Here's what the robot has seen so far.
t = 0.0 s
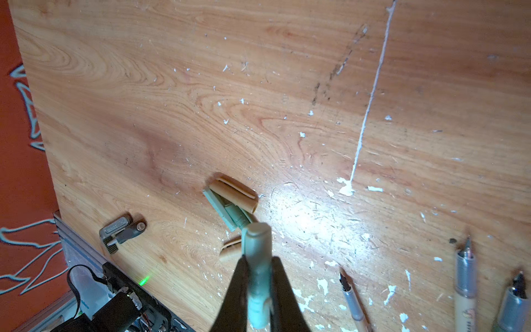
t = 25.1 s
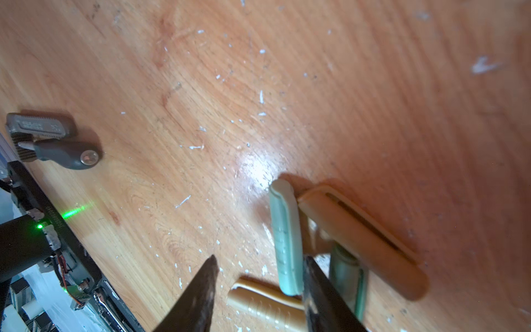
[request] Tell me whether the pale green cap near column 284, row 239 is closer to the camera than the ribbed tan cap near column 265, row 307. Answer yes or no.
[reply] yes
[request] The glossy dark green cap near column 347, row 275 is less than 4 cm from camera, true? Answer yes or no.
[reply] no
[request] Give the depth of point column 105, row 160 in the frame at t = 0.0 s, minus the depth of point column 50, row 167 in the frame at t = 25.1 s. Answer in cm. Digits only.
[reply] 8.7
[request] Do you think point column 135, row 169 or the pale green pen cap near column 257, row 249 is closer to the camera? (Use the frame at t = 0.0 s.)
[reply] pale green pen cap near column 257, row 249
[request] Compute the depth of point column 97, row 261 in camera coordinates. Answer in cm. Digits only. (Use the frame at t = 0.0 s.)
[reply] 44.0
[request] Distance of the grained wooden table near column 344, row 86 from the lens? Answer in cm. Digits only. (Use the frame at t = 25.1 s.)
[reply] 7.4
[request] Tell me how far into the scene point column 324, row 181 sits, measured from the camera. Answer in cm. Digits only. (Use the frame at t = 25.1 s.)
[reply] 8.8
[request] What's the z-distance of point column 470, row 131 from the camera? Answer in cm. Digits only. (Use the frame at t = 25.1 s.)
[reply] 6.3
